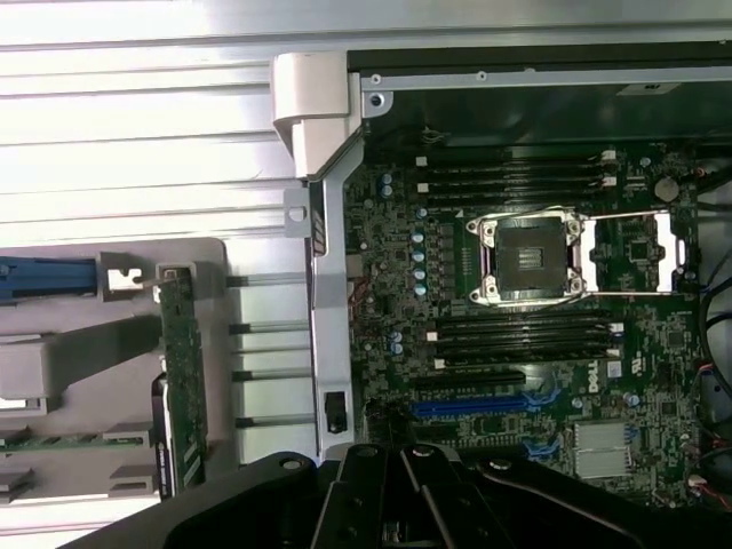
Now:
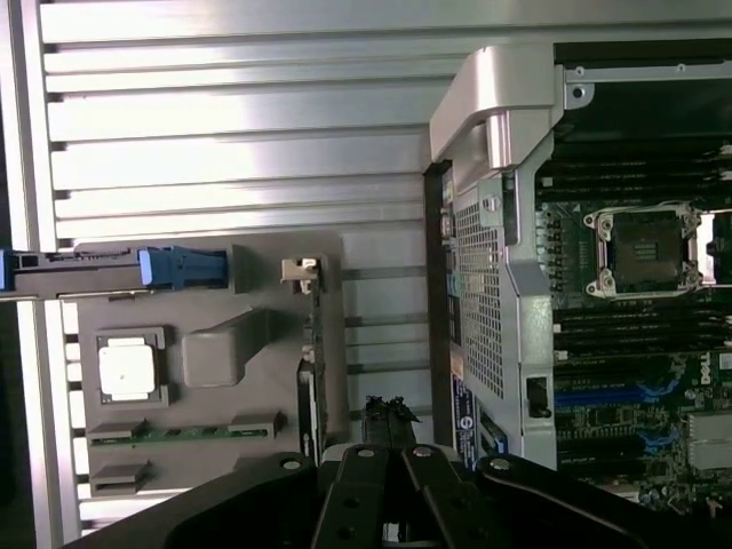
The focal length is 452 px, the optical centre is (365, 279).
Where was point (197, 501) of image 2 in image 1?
on the gripper
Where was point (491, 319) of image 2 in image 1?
hidden
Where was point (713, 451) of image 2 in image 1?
[599, 459]
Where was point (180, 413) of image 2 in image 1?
[61, 421]
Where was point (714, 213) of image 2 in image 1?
[596, 219]
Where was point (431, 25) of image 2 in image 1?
[314, 30]
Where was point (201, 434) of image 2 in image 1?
[79, 442]
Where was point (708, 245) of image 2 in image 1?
[592, 251]
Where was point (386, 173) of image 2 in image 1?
[269, 179]
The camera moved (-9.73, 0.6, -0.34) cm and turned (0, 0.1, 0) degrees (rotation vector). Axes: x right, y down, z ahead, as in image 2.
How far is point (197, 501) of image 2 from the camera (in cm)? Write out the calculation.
Match in image 1: it moves with the camera, so can't triangulate
Depth ≈ 8.5 cm
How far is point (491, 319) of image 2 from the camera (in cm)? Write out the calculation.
Match in image 1: hidden, so can't triangulate
Depth ≈ 25.7 cm
